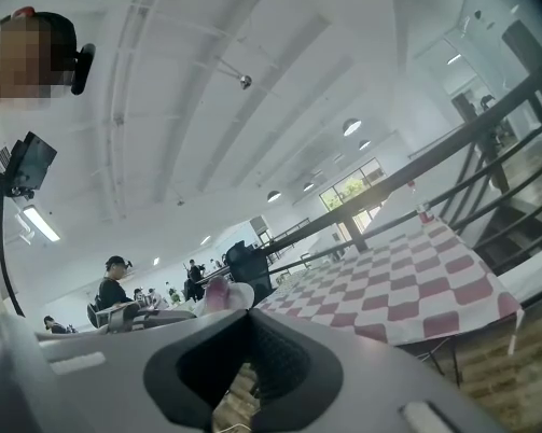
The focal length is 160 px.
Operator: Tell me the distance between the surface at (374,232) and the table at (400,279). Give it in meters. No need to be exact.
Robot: Roughly 0.50m in a straight line.
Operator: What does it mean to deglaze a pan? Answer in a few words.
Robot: Loosening browned bits with liquid
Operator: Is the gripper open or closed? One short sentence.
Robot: The gripper looks closed, with its tips together.
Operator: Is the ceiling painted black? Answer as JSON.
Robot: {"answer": "no"}
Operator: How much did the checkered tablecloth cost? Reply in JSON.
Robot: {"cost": null, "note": "can't tell from the photo"}
